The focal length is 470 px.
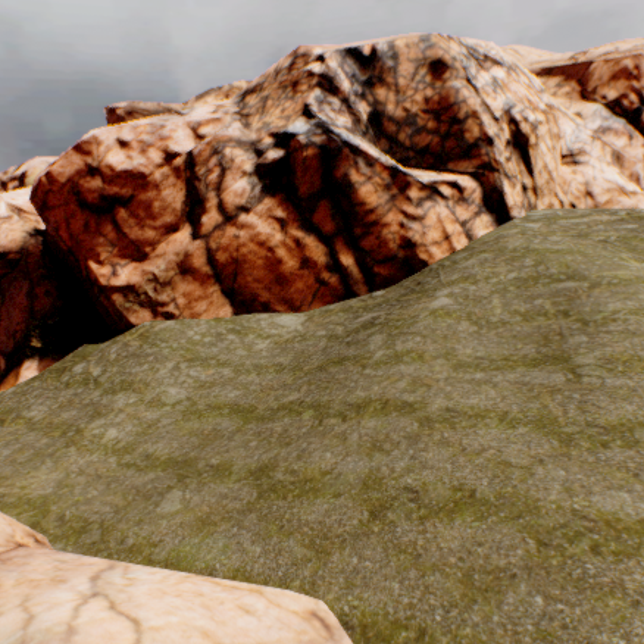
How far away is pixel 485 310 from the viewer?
58.2ft

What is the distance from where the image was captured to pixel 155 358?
2110 cm

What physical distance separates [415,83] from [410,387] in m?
20.8

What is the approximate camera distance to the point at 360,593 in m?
7.41

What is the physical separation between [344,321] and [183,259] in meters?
9.23

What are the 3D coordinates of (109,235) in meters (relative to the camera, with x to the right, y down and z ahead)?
(-12.03, -4.73, 26.42)

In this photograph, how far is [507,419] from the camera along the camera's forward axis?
11.2 meters

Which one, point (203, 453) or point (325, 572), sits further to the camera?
point (203, 453)

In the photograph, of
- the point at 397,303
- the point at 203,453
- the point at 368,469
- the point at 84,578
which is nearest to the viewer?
the point at 84,578

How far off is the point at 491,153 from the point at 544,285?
38.2 feet

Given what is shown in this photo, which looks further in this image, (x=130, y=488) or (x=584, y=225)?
(x=584, y=225)

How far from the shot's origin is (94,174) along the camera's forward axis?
25950 mm

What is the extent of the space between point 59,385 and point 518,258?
21774 millimetres

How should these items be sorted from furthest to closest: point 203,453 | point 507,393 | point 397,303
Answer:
1. point 397,303
2. point 203,453
3. point 507,393

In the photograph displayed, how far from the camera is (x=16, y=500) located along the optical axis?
1295cm

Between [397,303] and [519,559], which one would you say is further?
[397,303]

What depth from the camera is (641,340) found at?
13.3 metres

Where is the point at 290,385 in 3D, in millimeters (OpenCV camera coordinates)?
(-1183, 2363, 16748)

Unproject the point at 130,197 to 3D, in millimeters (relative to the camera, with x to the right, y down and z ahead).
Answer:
(-10623, -6693, 26128)

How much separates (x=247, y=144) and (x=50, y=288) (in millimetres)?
15025

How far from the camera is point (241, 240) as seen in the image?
973 inches

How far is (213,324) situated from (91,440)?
9515 mm

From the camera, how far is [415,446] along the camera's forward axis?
10.8 metres
